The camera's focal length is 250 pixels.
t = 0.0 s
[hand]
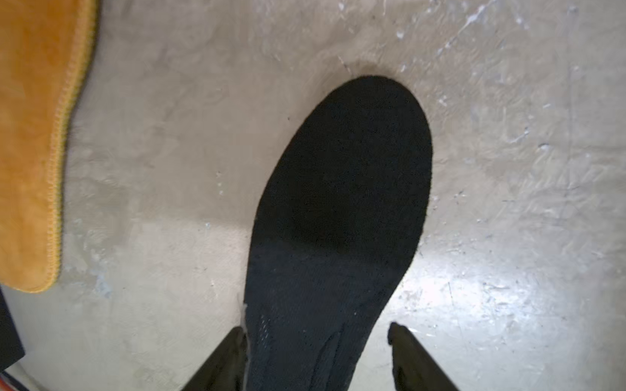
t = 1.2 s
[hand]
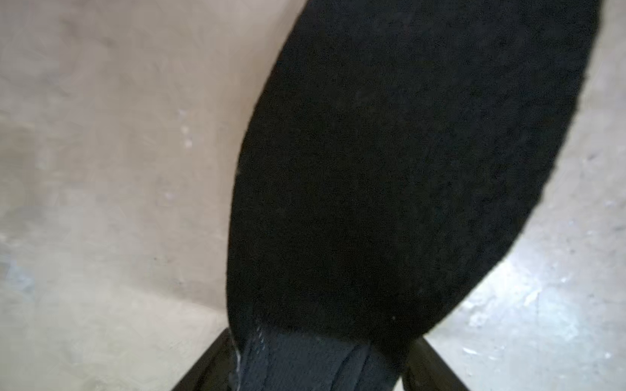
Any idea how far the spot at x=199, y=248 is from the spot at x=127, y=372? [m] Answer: 0.085 m.
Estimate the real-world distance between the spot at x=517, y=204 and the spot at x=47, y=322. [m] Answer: 0.201 m.
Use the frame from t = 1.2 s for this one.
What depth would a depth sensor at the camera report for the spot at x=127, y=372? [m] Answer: 0.128 m.
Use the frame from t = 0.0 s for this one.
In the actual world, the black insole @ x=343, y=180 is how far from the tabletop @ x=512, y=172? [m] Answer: 0.075 m.
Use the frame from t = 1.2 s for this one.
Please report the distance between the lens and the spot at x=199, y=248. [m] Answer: 0.099 m.
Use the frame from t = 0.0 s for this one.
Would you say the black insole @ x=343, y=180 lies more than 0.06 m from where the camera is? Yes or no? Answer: Yes.
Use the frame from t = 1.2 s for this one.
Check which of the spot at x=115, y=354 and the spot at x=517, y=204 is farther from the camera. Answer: The spot at x=115, y=354.
